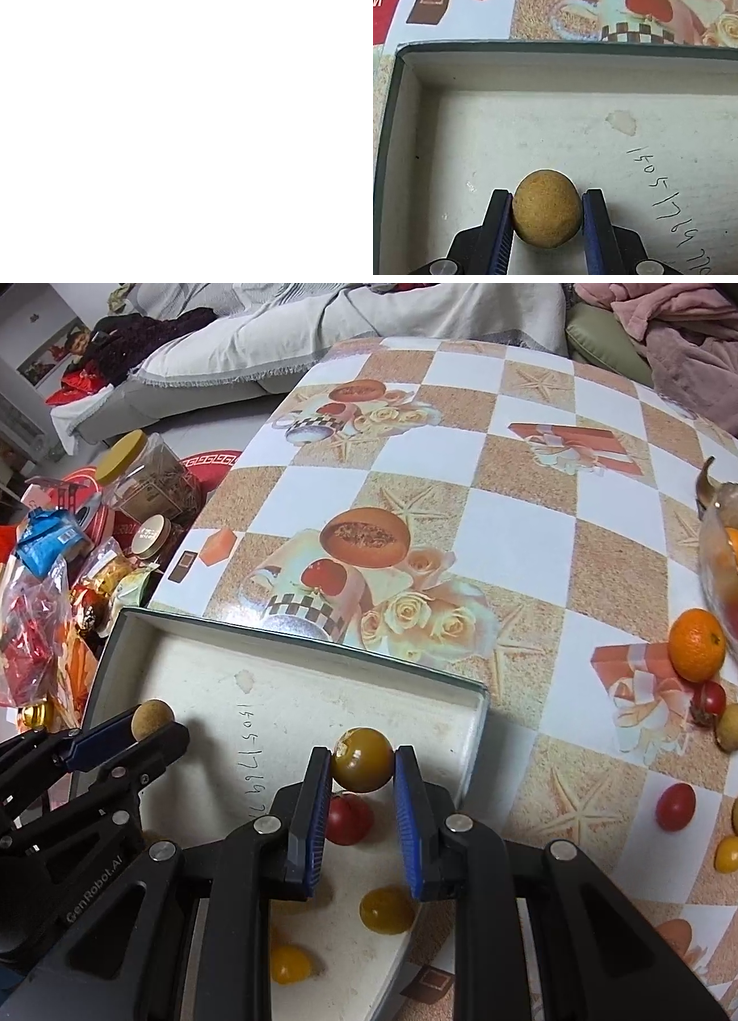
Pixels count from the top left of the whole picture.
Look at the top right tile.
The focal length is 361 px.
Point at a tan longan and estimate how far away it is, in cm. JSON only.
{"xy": [546, 214], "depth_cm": 10.6}
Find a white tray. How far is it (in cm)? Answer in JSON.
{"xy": [614, 82], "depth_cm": 15.1}
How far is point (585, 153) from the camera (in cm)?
14.7
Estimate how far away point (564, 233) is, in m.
0.11
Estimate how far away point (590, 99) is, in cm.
15.6
